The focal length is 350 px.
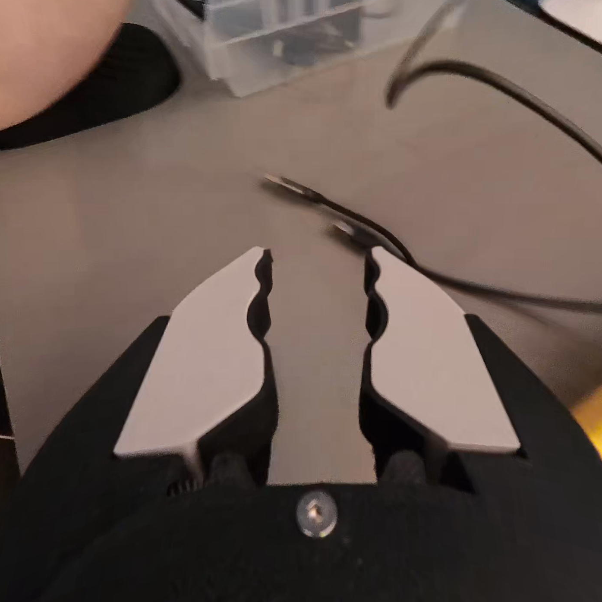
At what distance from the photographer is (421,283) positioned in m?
0.103

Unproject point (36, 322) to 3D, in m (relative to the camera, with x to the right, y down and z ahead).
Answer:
(-0.156, 0.011, 0.221)

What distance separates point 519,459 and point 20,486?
85 mm

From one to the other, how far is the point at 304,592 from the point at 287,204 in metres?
0.234

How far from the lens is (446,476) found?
66mm

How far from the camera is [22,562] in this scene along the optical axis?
55mm

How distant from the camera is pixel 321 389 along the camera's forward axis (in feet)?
0.650

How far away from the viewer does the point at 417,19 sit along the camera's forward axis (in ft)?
1.059

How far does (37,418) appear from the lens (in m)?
0.198

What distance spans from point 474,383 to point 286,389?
13.6 centimetres

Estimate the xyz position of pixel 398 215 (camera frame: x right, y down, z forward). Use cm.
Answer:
(7.2, -6.3, 24.5)

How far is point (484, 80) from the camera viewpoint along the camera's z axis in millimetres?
296

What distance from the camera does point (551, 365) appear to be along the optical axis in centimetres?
19.7

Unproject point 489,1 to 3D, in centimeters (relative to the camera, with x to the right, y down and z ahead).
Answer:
(22.5, -35.7, 36.8)

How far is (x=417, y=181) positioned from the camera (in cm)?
25.9

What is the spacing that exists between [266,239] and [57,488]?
19.4cm

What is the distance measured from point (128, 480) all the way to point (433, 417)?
5.5cm
